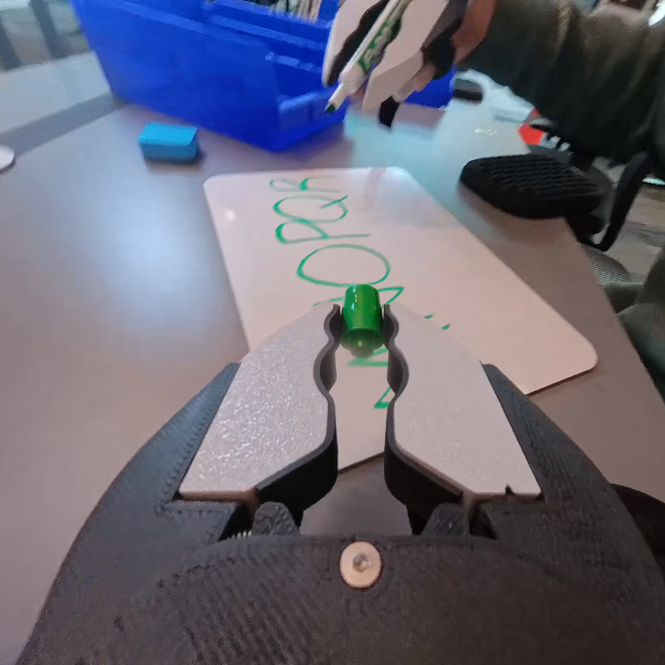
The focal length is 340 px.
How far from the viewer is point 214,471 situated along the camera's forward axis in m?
0.07

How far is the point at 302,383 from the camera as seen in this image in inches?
3.51

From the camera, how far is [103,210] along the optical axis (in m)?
0.31

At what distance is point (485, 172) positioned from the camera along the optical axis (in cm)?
39.7

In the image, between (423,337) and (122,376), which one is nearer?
(423,337)

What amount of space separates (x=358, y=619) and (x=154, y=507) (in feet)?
0.13

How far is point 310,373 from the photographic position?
0.303 feet

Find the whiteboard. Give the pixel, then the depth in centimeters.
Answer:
(462, 275), 28.2 centimeters

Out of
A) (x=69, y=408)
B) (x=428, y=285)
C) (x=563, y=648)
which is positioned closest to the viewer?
(x=563, y=648)

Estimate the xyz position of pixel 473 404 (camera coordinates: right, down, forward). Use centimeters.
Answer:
(3.4, 1.8, 7.9)

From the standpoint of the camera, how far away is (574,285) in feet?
0.94

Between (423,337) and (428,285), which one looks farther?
(428,285)

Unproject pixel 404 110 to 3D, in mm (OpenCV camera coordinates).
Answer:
(132, -395, 601)

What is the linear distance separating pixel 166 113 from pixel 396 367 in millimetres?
525

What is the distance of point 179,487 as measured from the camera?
0.219ft

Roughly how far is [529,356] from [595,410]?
0.162 feet

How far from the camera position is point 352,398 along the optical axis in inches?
7.71

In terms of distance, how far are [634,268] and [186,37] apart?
6.906ft
